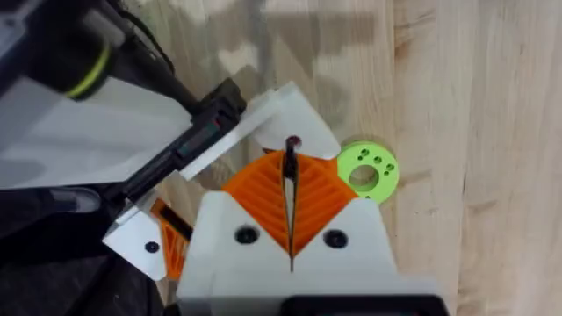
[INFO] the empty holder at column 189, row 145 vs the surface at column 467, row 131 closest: the empty holder at column 189, row 145
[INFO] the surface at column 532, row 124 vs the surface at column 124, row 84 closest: the surface at column 124, row 84
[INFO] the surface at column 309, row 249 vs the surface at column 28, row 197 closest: the surface at column 309, row 249
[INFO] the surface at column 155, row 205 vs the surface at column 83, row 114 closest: the surface at column 83, row 114
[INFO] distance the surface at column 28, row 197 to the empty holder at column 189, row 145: 58.7 in
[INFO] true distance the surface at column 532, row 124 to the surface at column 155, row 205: 17.4 in
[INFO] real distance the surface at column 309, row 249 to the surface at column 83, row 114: 4.0 in
